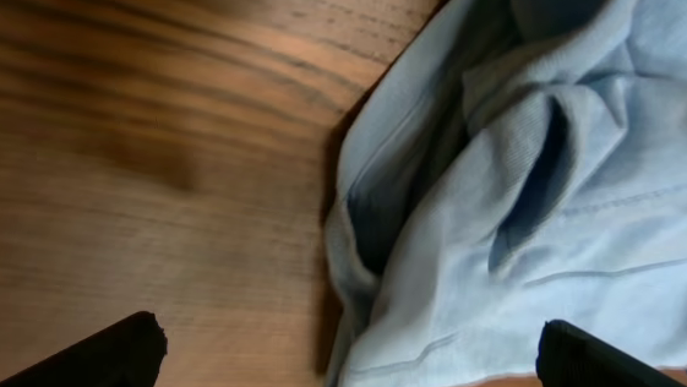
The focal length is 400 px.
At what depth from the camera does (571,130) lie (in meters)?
0.116

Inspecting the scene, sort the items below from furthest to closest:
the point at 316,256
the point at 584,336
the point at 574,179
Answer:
the point at 316,256
the point at 574,179
the point at 584,336

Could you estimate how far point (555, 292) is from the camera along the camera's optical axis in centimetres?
17.1

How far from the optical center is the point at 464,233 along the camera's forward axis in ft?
0.435

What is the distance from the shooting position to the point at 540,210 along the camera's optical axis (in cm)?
13.0

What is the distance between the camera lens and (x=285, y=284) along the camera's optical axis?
0.145m

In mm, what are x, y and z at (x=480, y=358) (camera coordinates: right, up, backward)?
(63, -76, -181)

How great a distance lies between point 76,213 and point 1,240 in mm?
21

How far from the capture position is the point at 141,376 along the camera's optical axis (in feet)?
0.289

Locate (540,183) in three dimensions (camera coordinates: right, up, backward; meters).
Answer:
(0.065, 0.003, -0.129)

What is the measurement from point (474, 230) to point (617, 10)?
0.075 meters

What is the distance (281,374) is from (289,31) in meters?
0.132

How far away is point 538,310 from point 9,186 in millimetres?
197

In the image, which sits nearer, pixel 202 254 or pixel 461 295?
pixel 202 254

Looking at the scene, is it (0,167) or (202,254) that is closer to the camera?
(0,167)

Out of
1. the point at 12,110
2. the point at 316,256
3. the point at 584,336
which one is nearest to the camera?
the point at 584,336

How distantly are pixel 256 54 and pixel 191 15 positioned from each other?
1.8 centimetres

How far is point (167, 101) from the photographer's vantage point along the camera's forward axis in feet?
0.356

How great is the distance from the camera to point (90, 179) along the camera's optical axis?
0.113 meters

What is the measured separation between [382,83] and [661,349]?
0.703ft

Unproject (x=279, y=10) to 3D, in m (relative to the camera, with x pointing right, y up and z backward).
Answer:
(-0.017, 0.048, -0.105)

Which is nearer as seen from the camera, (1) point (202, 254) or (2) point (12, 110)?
(2) point (12, 110)

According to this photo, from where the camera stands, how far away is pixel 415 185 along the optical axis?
136mm
